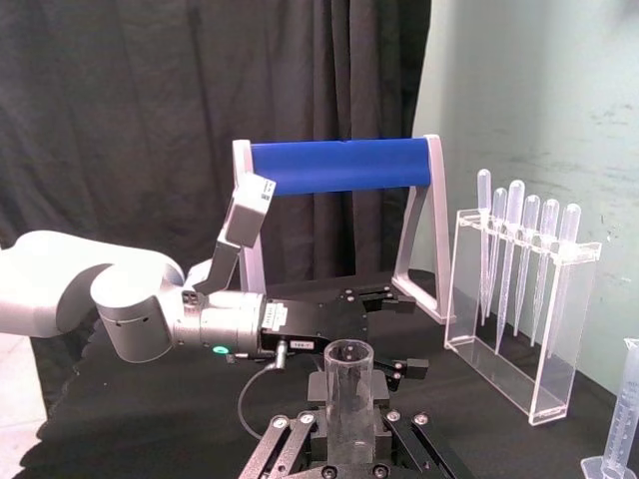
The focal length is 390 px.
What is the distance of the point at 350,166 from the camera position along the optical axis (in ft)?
1.794

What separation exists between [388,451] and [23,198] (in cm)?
143.6

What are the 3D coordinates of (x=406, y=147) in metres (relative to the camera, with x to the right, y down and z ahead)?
(0.125, -0.140, 0.571)

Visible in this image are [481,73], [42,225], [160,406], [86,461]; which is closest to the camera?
[86,461]

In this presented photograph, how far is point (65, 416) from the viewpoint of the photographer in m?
0.438

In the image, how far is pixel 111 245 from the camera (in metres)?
0.402

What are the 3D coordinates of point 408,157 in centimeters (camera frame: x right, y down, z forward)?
(12.8, -12.6, 57.3)

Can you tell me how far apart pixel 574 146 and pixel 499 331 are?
508 millimetres

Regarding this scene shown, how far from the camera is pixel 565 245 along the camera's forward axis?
36.2cm

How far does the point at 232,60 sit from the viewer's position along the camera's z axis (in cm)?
108.3

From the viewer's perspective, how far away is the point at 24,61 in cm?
107.0

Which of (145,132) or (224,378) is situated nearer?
(224,378)

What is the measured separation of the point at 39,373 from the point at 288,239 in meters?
0.852

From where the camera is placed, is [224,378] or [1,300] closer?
[1,300]

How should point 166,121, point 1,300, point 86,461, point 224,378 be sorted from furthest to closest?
point 166,121, point 224,378, point 86,461, point 1,300

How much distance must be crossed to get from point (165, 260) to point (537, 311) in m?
0.392

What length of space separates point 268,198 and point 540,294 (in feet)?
1.031

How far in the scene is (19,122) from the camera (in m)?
1.124

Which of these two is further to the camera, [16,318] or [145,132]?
[145,132]

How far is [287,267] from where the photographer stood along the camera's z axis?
1.219 metres

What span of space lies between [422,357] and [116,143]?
1.063 meters

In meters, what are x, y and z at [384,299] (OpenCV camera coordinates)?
(0.066, 0.058, 0.405)

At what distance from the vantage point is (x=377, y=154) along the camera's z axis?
0.558 metres
